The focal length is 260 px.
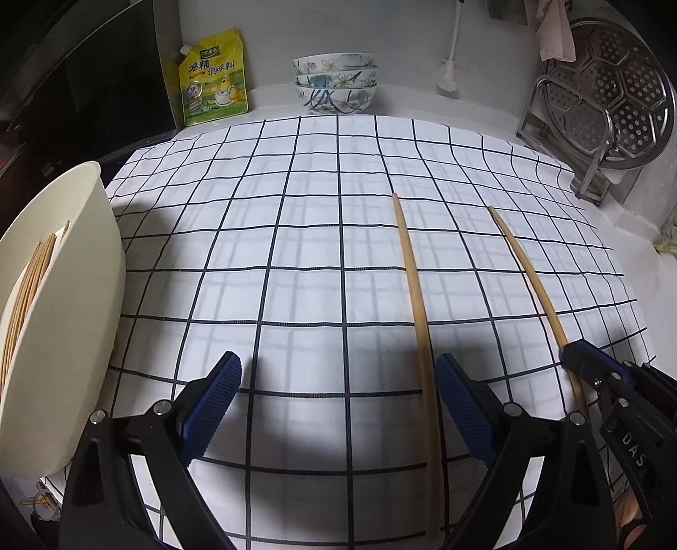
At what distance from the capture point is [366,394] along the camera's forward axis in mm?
118

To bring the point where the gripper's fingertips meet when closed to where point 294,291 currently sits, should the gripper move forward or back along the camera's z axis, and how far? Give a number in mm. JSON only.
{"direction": "forward", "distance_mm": 21}

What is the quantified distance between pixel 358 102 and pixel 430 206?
19.6cm

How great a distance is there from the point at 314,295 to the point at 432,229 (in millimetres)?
106

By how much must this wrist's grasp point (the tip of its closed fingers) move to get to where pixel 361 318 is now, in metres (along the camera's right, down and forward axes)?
(0.013, -0.016, 0.012)

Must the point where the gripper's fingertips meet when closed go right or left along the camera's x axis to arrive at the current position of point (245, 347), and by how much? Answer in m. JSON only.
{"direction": "left", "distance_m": 0.050}

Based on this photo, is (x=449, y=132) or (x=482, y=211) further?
(x=449, y=132)

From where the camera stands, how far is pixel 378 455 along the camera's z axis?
0.328 ft

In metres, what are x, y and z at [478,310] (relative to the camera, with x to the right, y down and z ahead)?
(0.089, 0.017, 0.147)

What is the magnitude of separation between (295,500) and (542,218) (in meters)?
0.319

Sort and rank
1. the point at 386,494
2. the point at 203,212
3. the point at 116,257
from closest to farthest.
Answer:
1. the point at 386,494
2. the point at 116,257
3. the point at 203,212

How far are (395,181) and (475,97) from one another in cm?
35.5

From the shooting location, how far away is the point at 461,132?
0.859ft

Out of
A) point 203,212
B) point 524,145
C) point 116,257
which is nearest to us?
point 116,257

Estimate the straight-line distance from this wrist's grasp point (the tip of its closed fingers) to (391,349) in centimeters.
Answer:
2.8

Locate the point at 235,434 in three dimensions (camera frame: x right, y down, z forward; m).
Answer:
(-0.049, 0.072, 0.102)

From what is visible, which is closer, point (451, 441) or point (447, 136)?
point (451, 441)

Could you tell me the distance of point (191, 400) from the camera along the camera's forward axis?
0.233ft

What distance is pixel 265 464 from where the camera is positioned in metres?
0.095

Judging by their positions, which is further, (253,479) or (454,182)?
(454,182)

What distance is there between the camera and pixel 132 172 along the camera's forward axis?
24.2 centimetres

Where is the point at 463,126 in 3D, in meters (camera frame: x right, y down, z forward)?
(0.225, -0.285, 0.365)

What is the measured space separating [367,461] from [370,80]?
38.4cm

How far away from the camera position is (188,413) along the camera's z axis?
65 millimetres

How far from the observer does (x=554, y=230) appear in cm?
20.1

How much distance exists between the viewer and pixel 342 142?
26.1 centimetres

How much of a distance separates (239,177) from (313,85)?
0.164 metres
